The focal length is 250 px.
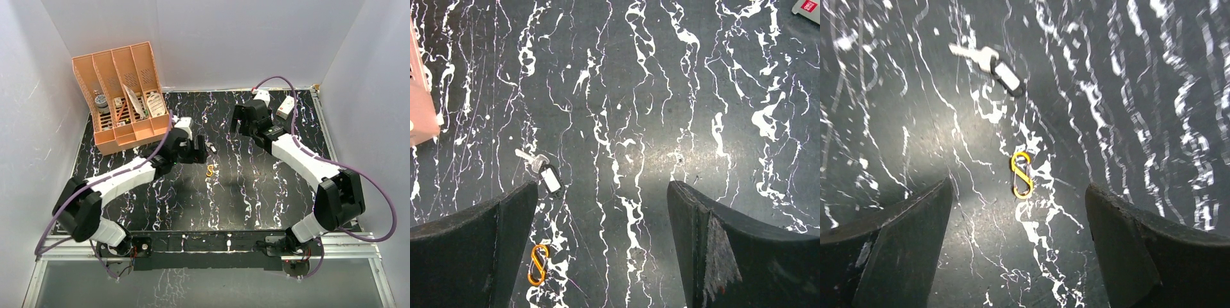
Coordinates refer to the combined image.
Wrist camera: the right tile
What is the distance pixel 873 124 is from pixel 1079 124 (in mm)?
223

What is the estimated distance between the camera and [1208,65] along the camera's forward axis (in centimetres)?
39.7

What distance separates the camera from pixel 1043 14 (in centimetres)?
29.7

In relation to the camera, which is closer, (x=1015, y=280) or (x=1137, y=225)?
(x=1137, y=225)

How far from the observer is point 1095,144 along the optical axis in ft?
1.04

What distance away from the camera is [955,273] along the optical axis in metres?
0.25

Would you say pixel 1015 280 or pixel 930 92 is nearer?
pixel 930 92

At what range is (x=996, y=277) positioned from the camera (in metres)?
0.27

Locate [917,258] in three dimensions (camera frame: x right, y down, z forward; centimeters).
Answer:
(-4.2, 4.2, 10.1)

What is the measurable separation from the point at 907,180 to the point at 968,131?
0.08 metres

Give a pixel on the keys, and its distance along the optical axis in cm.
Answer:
(988, 61), 27.0 cm

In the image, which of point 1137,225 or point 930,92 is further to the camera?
point 930,92

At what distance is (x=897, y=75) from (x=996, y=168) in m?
0.13

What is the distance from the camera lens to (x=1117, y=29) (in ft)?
1.10

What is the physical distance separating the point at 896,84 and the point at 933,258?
0.607 ft

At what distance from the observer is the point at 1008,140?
0.28 metres

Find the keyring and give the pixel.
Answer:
(1021, 174)

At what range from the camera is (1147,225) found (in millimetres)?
83

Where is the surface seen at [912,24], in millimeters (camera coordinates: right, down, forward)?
(-107, -130, 245)
